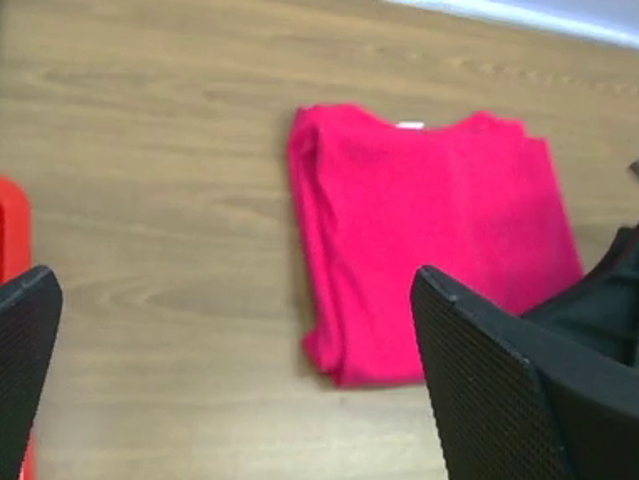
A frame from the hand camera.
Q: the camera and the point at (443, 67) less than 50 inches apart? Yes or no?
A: yes
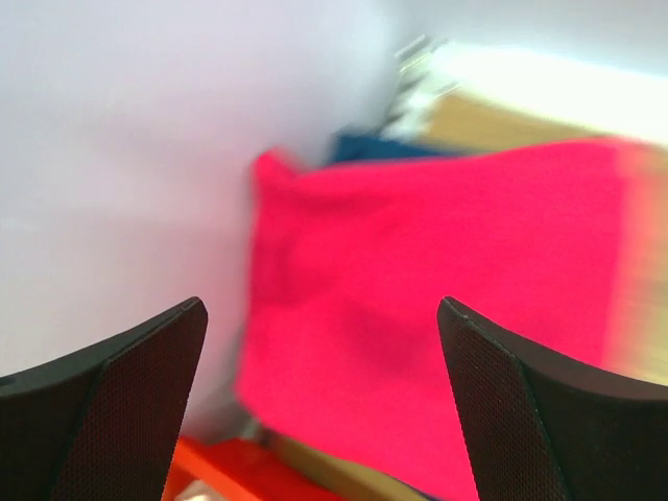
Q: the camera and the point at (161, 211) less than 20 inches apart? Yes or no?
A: yes
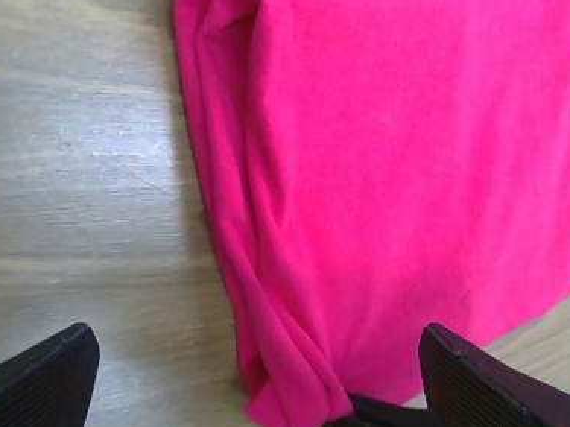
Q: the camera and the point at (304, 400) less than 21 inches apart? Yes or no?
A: yes
